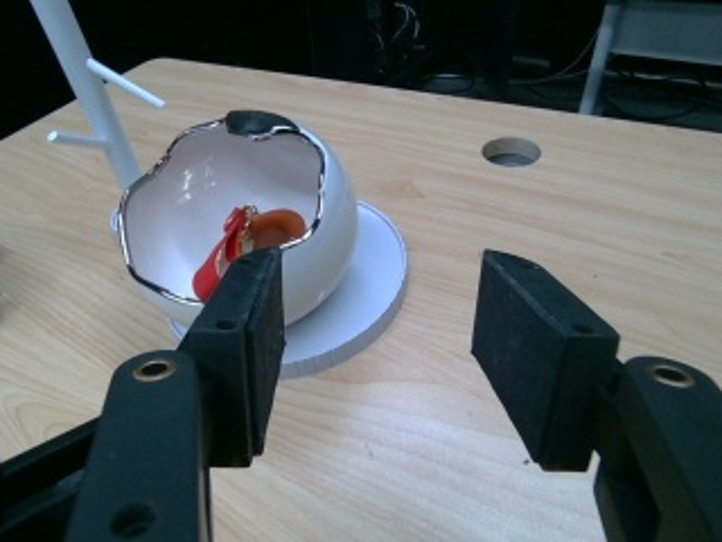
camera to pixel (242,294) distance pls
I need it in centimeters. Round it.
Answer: 8 cm
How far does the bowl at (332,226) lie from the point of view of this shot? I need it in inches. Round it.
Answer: 10 in
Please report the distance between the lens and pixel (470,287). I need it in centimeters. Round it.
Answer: 32 cm
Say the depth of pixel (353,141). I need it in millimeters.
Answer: 474 mm
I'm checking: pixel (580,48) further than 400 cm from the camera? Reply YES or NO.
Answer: NO
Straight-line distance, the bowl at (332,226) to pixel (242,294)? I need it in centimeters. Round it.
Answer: 17 cm
